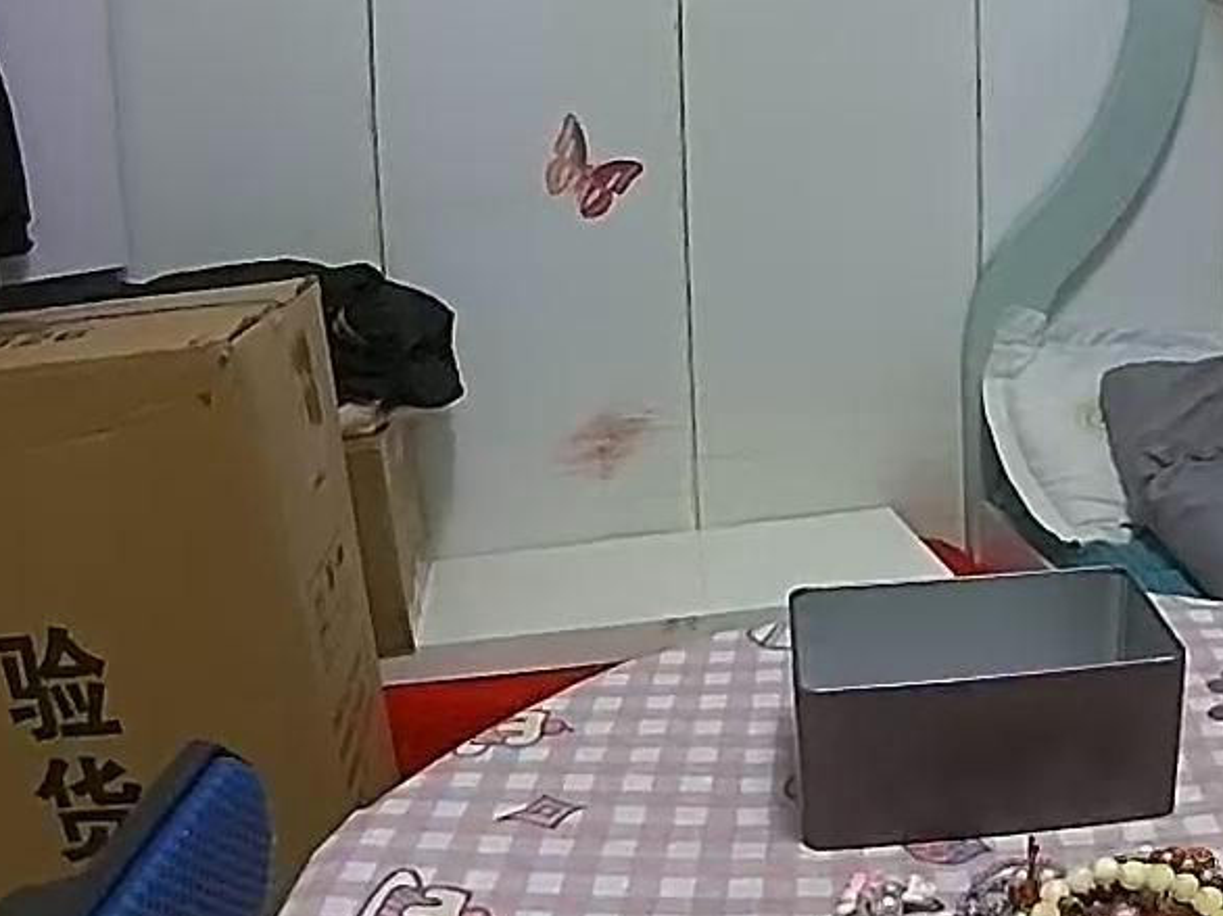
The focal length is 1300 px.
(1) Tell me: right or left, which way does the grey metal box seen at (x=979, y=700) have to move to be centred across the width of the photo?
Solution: left
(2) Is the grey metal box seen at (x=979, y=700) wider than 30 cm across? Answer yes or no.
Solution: no
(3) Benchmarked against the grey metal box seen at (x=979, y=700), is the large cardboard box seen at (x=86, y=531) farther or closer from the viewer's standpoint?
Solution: farther
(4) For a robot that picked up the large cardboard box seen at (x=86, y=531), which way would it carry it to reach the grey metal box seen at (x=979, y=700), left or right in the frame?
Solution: right
